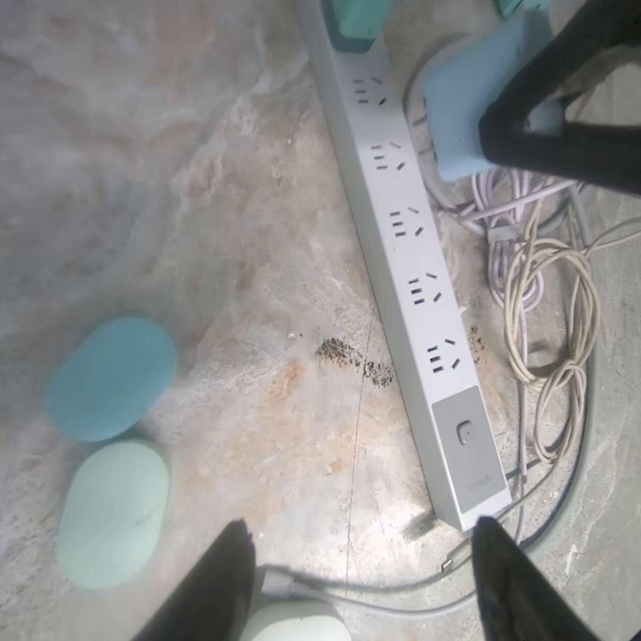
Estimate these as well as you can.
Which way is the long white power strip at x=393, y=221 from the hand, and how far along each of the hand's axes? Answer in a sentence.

The TCP reaches the long white power strip at x=393, y=221 after a tool-frame translation of 2.2 centimeters to the right, 4.1 centimeters up and 17.2 centimeters forward.

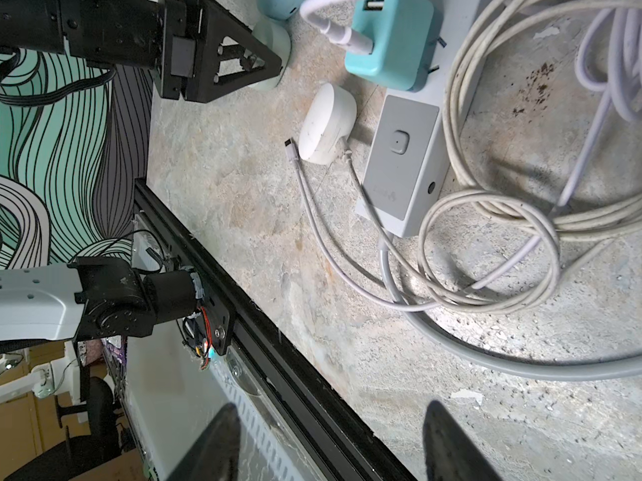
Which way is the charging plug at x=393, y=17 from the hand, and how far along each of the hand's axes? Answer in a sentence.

The TCP reaches the charging plug at x=393, y=17 after a tool-frame translation of 3.1 centimeters to the right, 10.1 centimeters up and 12.2 centimeters forward.

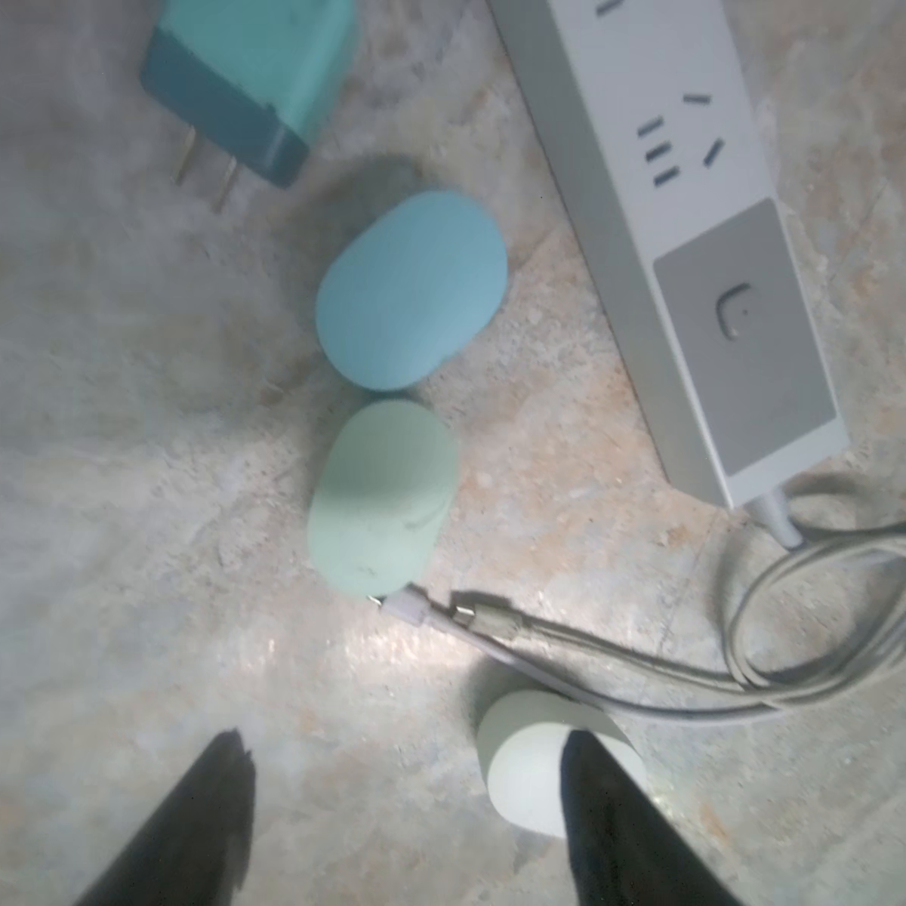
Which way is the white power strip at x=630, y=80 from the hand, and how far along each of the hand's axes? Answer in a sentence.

The TCP reaches the white power strip at x=630, y=80 after a tool-frame translation of 6.5 centimeters to the right, 11.4 centimeters up and 11.1 centimeters forward.

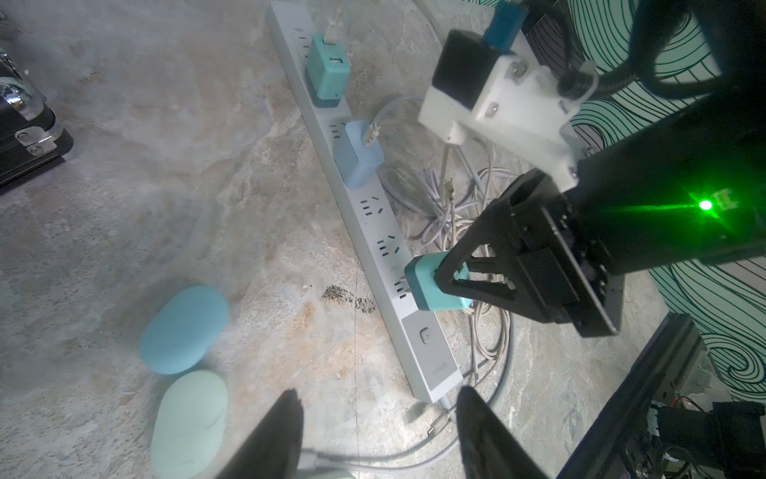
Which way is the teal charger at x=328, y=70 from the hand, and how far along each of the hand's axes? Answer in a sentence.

The TCP reaches the teal charger at x=328, y=70 after a tool-frame translation of 4.4 centimeters to the left, 11.0 centimeters up and 21.9 centimeters forward.

